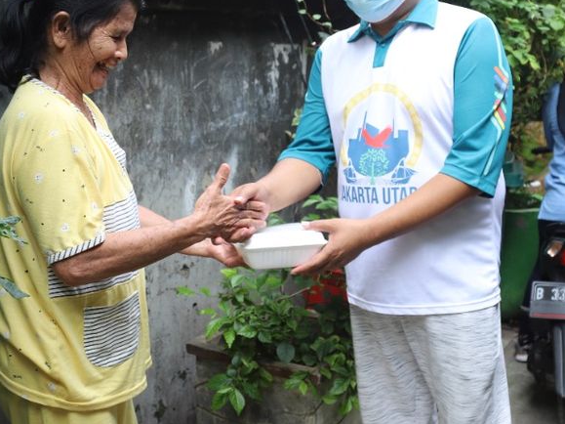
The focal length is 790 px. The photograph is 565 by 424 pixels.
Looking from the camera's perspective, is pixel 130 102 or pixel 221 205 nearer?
pixel 221 205

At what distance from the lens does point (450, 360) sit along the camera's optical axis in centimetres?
242

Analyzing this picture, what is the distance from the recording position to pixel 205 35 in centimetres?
386

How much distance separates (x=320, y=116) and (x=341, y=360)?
104 cm

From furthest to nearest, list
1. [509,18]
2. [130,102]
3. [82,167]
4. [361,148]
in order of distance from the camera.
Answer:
[509,18] > [130,102] > [361,148] > [82,167]

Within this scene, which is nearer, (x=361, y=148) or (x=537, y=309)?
(x=361, y=148)

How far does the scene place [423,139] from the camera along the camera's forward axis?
2.37 metres

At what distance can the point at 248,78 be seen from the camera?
13.8 feet

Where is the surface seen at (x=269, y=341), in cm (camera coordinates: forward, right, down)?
(325, -4, 52)

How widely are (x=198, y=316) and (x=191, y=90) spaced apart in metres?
1.08

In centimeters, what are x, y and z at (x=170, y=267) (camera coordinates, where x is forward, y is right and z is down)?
(370, -50, 25)

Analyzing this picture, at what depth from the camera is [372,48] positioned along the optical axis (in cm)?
252

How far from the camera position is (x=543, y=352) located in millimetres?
4080

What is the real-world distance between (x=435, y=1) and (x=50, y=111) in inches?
48.4

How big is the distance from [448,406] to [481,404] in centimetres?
10

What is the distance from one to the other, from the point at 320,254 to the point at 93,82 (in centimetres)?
80

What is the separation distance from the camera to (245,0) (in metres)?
4.05

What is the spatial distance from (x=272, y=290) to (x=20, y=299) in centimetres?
151

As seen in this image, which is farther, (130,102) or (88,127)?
(130,102)

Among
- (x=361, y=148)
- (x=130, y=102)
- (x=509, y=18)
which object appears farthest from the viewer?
(x=509, y=18)

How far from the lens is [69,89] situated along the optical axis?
224 centimetres

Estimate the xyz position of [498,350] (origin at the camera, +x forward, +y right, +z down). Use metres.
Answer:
(2.50, 0.69, 0.45)

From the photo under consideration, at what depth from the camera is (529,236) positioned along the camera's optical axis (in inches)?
209
